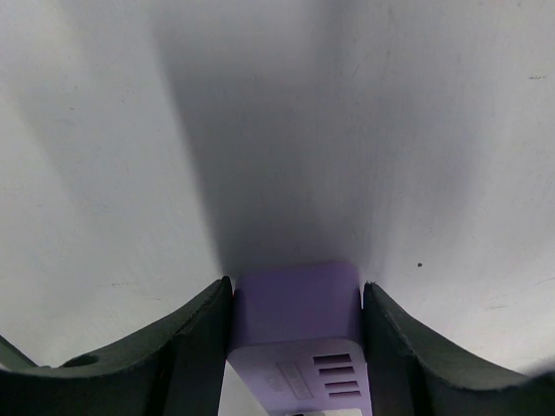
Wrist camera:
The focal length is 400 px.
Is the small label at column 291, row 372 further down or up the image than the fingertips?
down
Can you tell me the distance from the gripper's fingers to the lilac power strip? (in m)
0.026
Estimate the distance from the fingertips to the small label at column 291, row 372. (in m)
0.030
